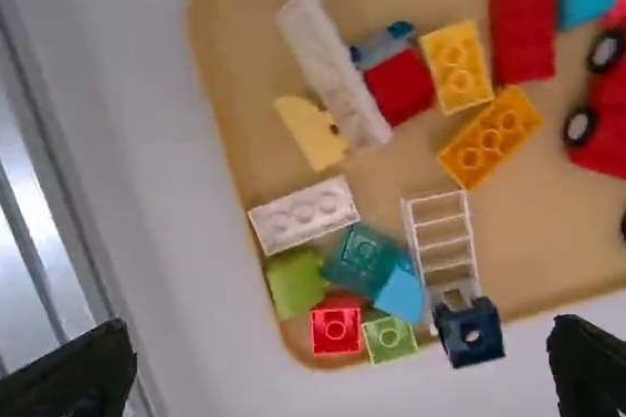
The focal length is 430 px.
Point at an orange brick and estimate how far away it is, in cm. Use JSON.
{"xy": [492, 136], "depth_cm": 26.7}
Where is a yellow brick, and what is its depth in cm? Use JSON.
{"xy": [456, 68], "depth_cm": 25.4}
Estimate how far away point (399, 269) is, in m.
0.267
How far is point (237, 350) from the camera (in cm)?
30.2
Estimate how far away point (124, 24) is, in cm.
25.7
